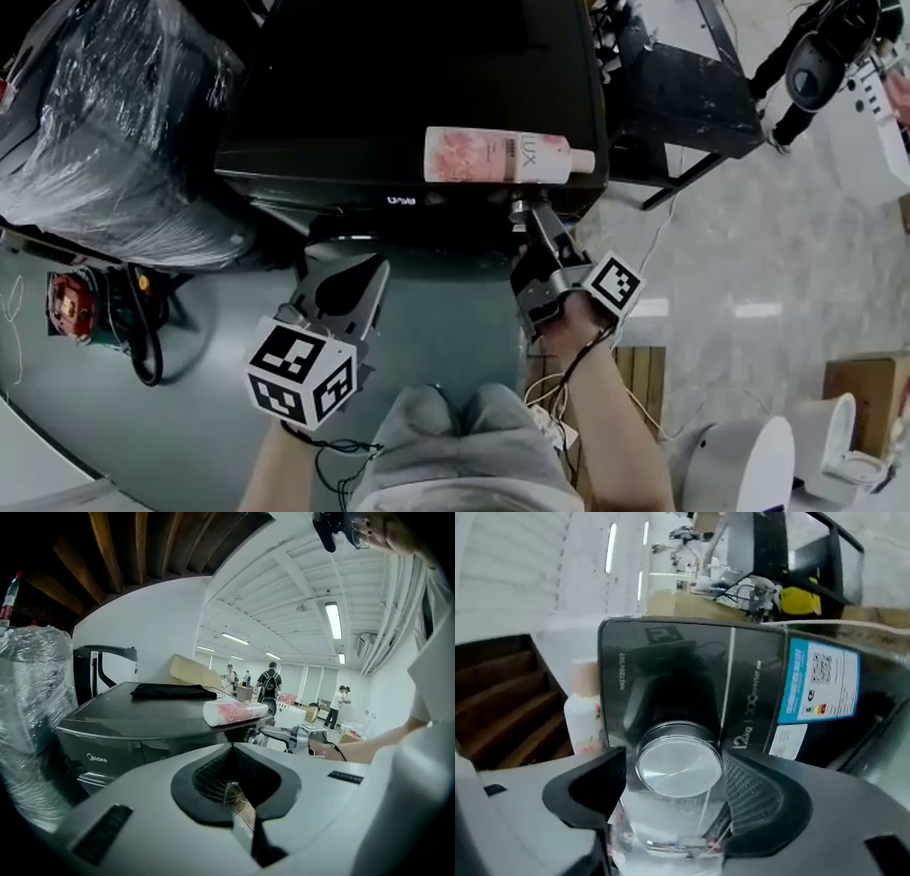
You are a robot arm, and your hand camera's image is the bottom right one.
Query: the depth at the round silver dial seen at (680,765)?
(A) 95 millimetres
(B) 67 millimetres
Result: (A) 95 millimetres
Query: What is the distance between the camera and pixel (659,681)?
(A) 54 millimetres
(B) 181 millimetres
(C) 98 millimetres
(D) 333 millimetres
Result: (C) 98 millimetres
Query: How far from the camera would you say pixel (647,671) is?
(A) 96 millimetres
(B) 209 millimetres
Result: (A) 96 millimetres
Query: closer to camera: pixel (728,662) or pixel (570,596)?
(A) pixel (728,662)
(B) pixel (570,596)
Result: (A) pixel (728,662)
